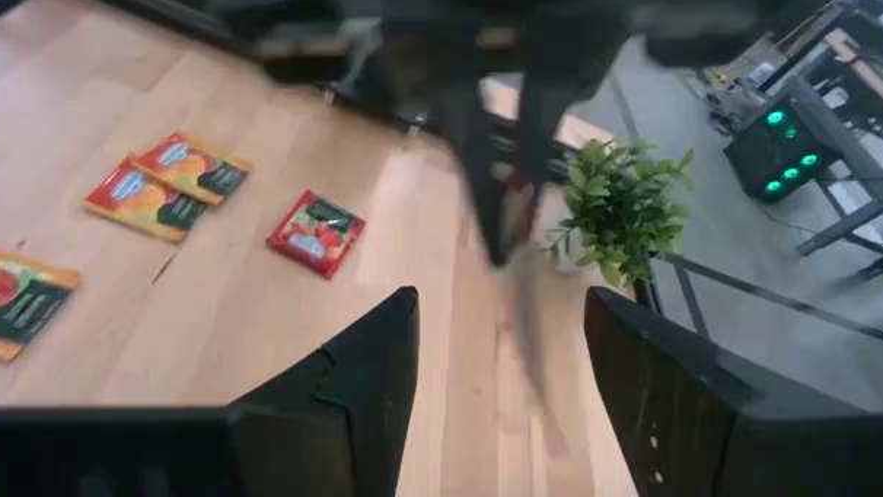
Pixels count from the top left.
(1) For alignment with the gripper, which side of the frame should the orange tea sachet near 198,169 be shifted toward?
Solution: Right
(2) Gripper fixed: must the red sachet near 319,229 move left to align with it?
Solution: No
